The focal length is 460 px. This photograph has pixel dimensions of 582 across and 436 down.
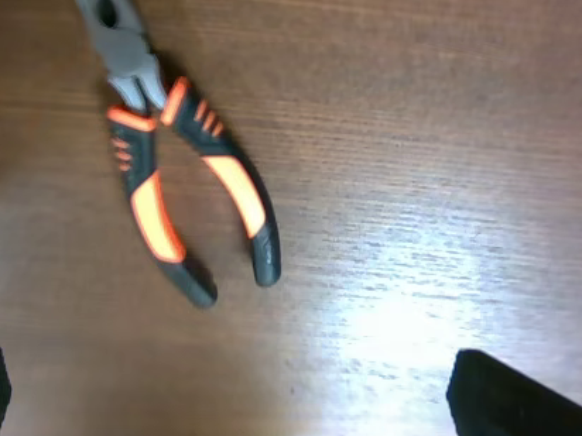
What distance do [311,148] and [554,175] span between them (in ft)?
0.338

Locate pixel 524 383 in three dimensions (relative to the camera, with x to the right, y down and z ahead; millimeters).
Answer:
(38, 27, 82)

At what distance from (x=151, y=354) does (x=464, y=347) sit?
0.153 meters

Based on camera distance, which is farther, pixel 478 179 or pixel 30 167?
pixel 478 179

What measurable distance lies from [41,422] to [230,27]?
0.220 metres

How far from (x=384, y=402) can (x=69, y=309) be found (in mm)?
165

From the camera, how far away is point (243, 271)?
0.207m

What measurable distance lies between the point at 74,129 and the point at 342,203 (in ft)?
0.377

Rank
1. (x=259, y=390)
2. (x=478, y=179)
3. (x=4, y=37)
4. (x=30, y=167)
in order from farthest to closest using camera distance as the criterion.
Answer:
(x=259, y=390)
(x=478, y=179)
(x=30, y=167)
(x=4, y=37)

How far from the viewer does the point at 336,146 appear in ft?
0.620

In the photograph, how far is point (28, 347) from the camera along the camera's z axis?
210 mm

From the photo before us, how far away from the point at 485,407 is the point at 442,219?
0.419ft

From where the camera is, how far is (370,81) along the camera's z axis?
0.180 m

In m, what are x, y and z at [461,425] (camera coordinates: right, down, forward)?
(0.034, 0.041, 0.098)

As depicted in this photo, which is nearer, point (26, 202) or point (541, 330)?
point (26, 202)

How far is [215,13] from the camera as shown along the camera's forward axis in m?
0.163

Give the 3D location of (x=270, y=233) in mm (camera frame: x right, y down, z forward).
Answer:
(-9, 6, 184)

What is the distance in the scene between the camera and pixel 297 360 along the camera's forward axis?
23.0cm

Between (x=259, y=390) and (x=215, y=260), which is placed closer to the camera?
(x=215, y=260)

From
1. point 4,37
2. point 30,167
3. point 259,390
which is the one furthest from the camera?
point 259,390

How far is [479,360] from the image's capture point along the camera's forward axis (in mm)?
92

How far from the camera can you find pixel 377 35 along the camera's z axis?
0.174 m

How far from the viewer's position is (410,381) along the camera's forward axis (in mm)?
243
